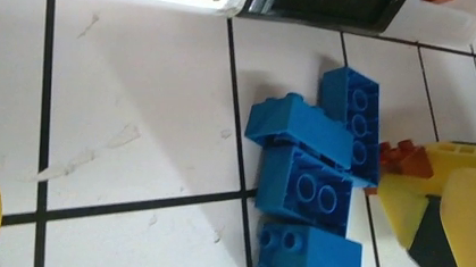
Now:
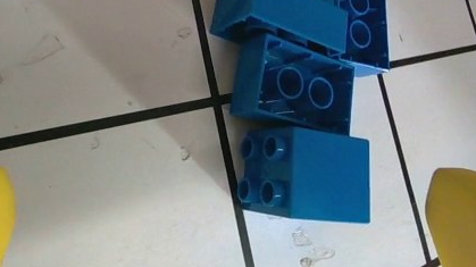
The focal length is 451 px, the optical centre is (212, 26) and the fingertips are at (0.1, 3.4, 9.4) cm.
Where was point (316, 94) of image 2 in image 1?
[323, 200]
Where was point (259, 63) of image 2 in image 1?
[285, 169]
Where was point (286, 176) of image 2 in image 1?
out of view
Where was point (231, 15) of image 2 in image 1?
[265, 126]
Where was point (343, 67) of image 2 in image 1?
[345, 179]
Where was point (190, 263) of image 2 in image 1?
out of view
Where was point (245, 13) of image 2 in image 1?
[281, 128]
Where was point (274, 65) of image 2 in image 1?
[294, 171]
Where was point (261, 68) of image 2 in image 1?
[287, 174]
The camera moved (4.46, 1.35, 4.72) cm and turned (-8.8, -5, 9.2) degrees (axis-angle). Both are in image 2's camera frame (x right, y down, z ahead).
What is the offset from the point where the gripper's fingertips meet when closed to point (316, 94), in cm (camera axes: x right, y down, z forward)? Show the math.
Match in image 1: (323, 200)
Lens distortion: small
Without the rotation = (323, 200) rotated by (8.8, 5, -9.2) degrees = (381, 106)
Disparity in x = 381 − 316 = 65 px
Pixels from centre = 381 − 212 = 169 px
Depth = (focal length × move right − pixels from centre × move ahead) / disparity = (451 × 4.46 − 169 × 4.72) / 65 = (2011.46 − 797.68) / 65 = 1213.78 / 65 = 18.7 cm
Right of the camera = (x − centre x) × depth / focal length = (316 − 212) × 18.7 / 451 = 4.3 cm
Down from the camera = (y − centre y) × depth / focal length = (94 − 26) × 18.7 / 451 = 2.8 cm
Offset = (right, down, depth) − fingertips = (4.3, 2.8, 18.7) − (0.1, 3.4, 9.4) = (4.2, -0.6, 9.3) cm
Between the fingers? no
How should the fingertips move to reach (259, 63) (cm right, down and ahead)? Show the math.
Match in image 1: (285, 169)
Lens distortion: small
Without the rotation = (285, 169) rotated by (8.8, 5, -9.2) degrees = (339, 82)
Disparity in x = 339 − 259 = 80 px
Pixels from centre = 339 − 212 = 127 px
Depth = (focal length × move right − pixels from centre × move ahead) / disparity = (451 × 4.46 − 127 × 4.72) / 80 = (2011.46 − 599.44) / 80 = 1412.02 / 80 = 17.7 cm
Right of the camera = (x − centre x) × depth / focal length = (259 − 212) × 17.7 / 451 = 1.8 cm
Down from the camera = (y − centre y) × depth / focal length = (63 − 26) × 17.7 / 451 = 1.5 cm
Offset = (right, down, depth) − fingertips = (1.8, 1.5, 17.7) − (0.1, 3.4, 9.4) = (1.7, -1.9, 8.3) cm
Between the fingers? no
